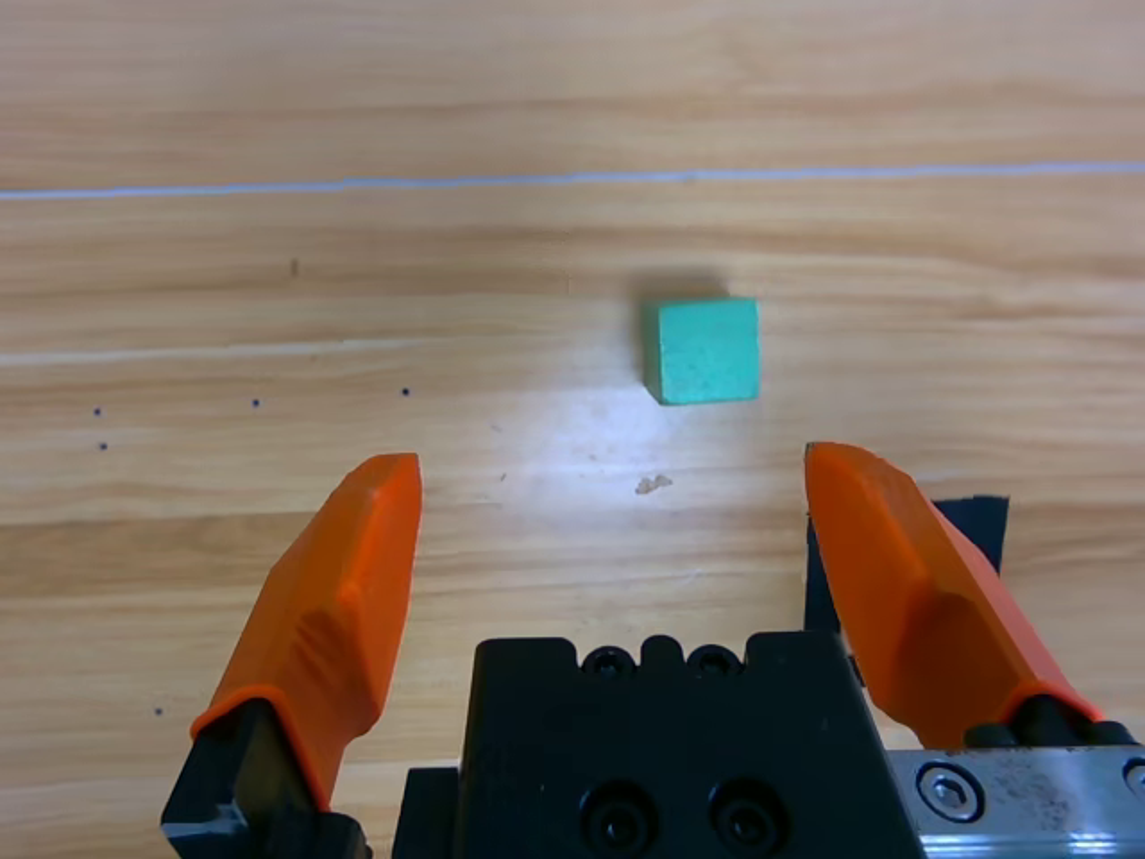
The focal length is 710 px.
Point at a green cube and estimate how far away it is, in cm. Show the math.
Position in the image: (702, 349)
Edges: (698, 300), (700, 404)
Apparent size = sqrt((700 - 698)^2 + (404 - 300)^2) = 104 px
Real size ≈ 4.1 cm
Depth = focal length * real size / apparent size = 710 * 4.1 / 104 = 28.0 cm
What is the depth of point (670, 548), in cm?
34.3
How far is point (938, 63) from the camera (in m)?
0.297
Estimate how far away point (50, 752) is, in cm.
34.8
